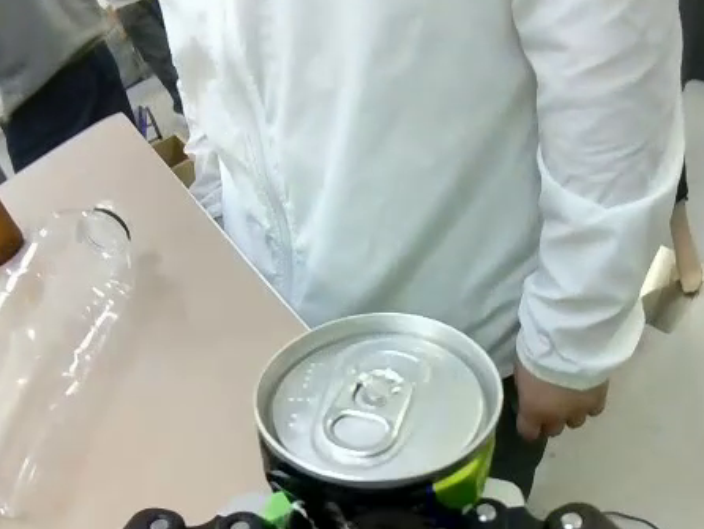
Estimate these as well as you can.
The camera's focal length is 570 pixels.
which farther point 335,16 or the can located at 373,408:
Point 335,16
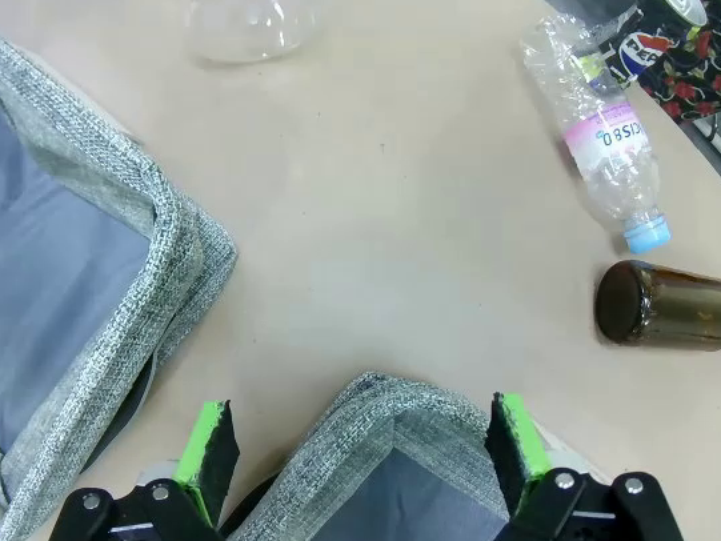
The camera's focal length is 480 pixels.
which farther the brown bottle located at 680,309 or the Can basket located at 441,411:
The brown bottle
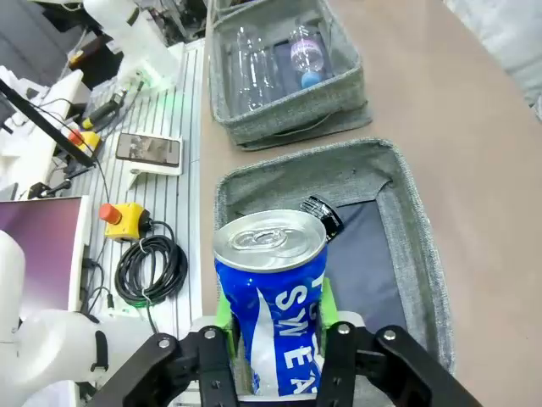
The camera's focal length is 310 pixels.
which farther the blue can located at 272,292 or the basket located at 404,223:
The basket
